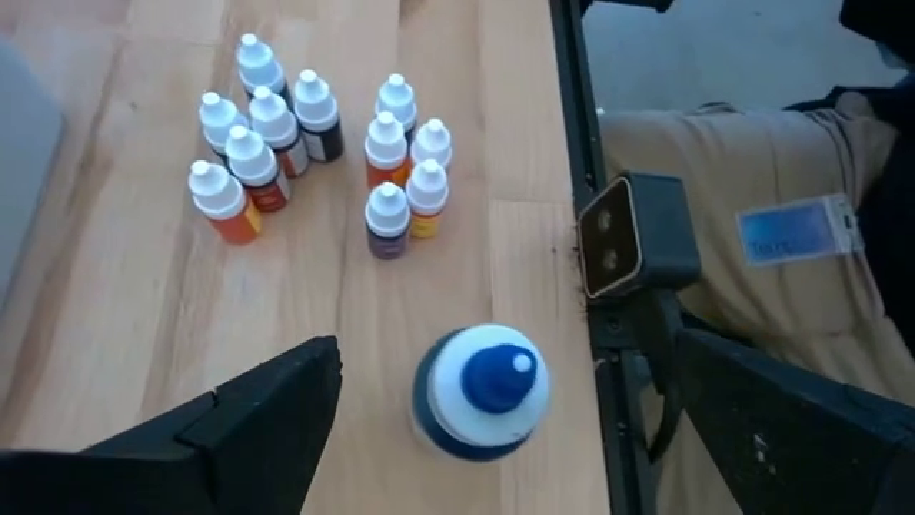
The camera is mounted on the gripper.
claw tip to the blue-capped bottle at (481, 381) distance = 2 cm
